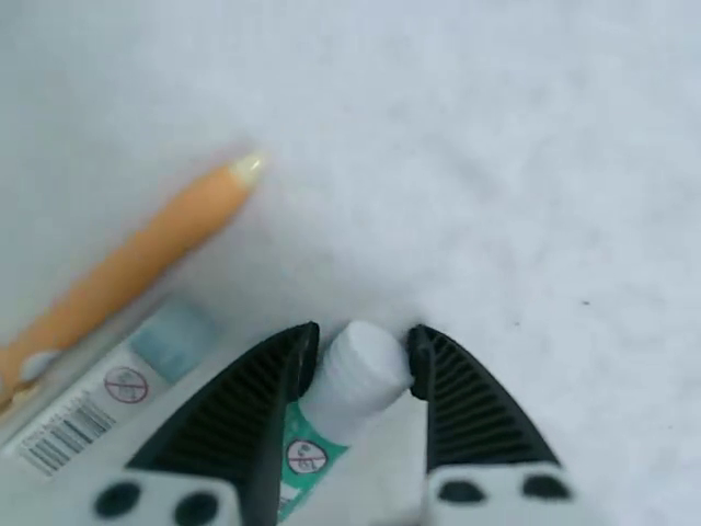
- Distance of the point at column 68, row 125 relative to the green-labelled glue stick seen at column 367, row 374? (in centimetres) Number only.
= 9.3
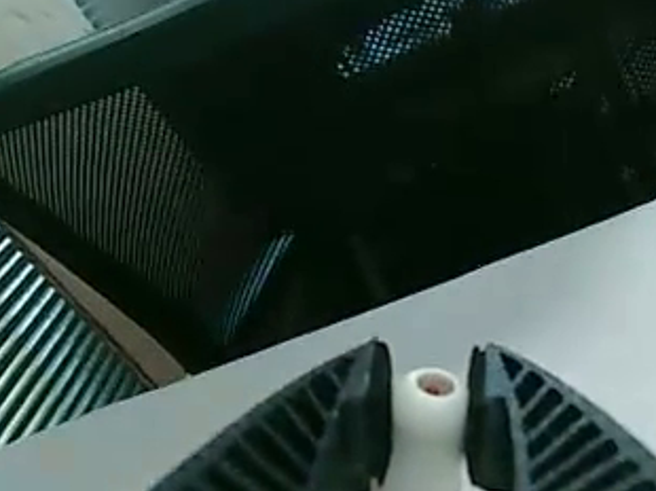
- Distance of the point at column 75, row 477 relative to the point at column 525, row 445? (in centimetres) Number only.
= 42.9
